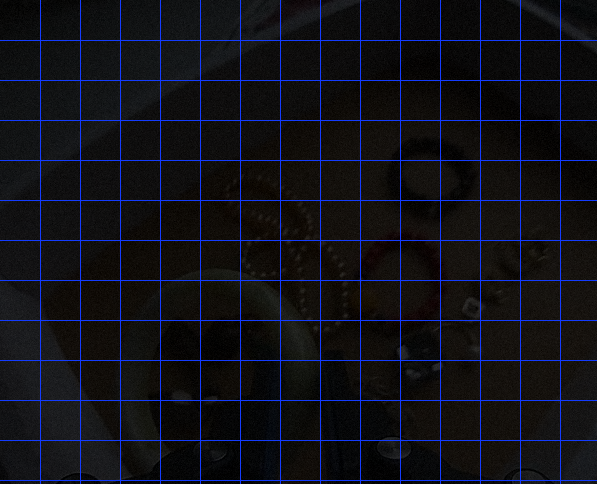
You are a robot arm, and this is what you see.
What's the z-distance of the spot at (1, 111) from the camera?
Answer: 44.4 cm.
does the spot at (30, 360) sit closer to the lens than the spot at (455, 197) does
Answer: yes
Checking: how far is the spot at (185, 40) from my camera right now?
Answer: Looks like 48.2 cm.
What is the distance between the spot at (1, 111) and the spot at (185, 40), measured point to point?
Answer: 25.2 cm or so.
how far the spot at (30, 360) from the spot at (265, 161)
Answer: Somewhere around 22.9 cm.
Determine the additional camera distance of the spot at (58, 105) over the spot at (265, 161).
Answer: About 8.8 cm.
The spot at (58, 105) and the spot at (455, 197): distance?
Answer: My estimate is 43.1 cm.
